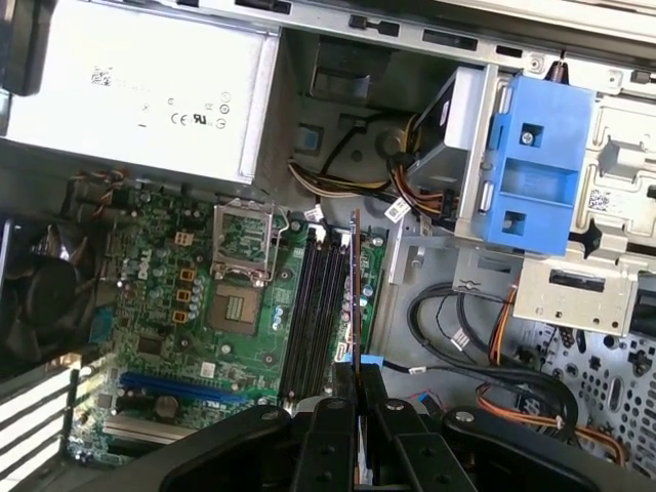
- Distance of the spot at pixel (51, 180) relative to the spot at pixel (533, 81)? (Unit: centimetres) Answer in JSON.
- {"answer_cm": 29.3}
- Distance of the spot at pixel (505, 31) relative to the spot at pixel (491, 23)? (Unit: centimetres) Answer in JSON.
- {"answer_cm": 0.8}
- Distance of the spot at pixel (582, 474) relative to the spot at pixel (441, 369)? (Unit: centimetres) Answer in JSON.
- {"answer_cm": 28.0}
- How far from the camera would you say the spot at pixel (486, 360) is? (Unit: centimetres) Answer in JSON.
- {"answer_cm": 36.5}
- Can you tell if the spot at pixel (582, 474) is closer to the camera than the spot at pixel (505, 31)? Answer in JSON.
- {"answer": true}
